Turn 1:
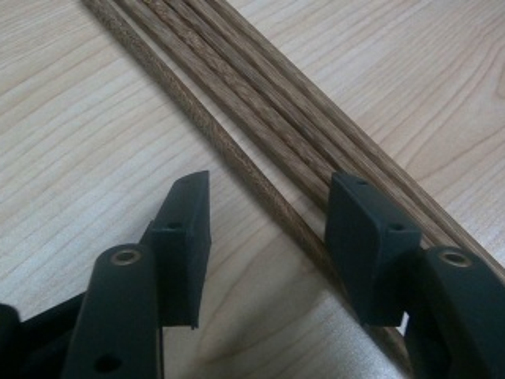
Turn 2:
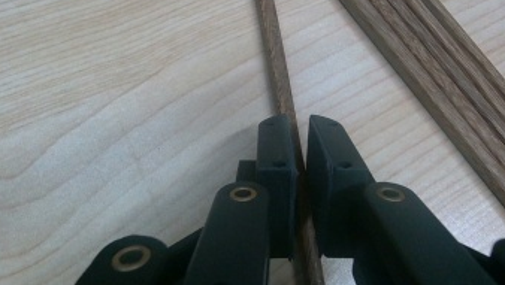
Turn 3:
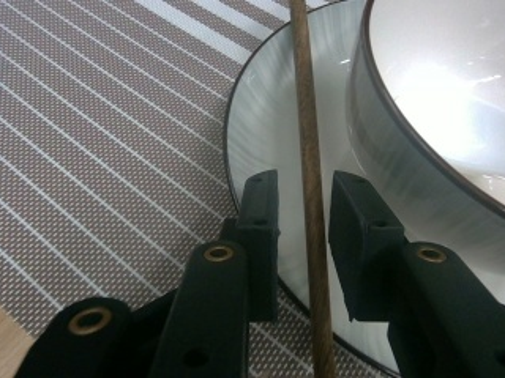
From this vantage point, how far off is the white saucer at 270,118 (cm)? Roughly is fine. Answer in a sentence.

From where the picture was taken, the white saucer at 270,118 is about 15 centimetres away.

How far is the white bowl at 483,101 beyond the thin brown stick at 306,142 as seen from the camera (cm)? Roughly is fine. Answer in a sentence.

Taking the thin brown stick at 306,142 as the reference, the white bowl at 483,101 is farther away by 2 centimetres.

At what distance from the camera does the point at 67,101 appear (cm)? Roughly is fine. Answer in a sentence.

From where the picture was taken, the point at 67,101 is about 17 centimetres away.

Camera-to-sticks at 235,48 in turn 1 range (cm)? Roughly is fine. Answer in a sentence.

The depth at the sticks at 235,48 in turn 1 is 14 centimetres.

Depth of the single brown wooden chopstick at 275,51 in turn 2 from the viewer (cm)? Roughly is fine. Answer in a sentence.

The single brown wooden chopstick at 275,51 in turn 2 sits 12 centimetres from the camera.

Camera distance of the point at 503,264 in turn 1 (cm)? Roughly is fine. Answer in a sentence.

The depth at the point at 503,264 in turn 1 is 11 centimetres.

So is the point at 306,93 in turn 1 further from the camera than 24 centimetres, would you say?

no

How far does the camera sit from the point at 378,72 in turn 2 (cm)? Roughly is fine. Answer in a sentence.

Measured from the camera, the point at 378,72 in turn 2 is 13 centimetres away.

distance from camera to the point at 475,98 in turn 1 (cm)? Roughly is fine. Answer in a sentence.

Along the camera's viewing axis, the point at 475,98 in turn 1 is 14 centimetres out.

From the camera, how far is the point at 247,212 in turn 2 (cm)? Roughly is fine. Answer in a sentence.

The point at 247,212 in turn 2 has a depth from the camera of 7 centimetres.

